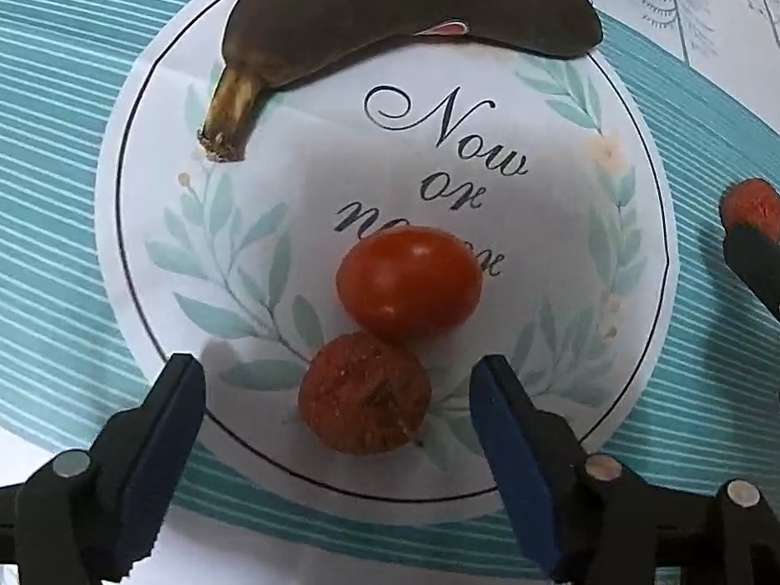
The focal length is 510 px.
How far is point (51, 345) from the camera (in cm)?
12.6
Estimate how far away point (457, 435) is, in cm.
13.7
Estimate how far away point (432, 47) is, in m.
0.173
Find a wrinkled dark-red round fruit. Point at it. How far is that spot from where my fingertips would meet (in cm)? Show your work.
Where the fingertips would meet: at (329, 368), depth ≈ 13.1 cm
Wrinkled dark-red round fruit: at (364, 397), depth ≈ 11.1 cm
Ahead = object depth - fingertip depth = 11.1 - 13.1 = -2.0 cm
Right of the fingertips ≈ 0.8 cm
Down from the fingertips ≈ 0.2 cm
Distance = √(ahead² + right² + down²) = √((-2.0)² + 0.8² + 0.2²) = 2.2 cm
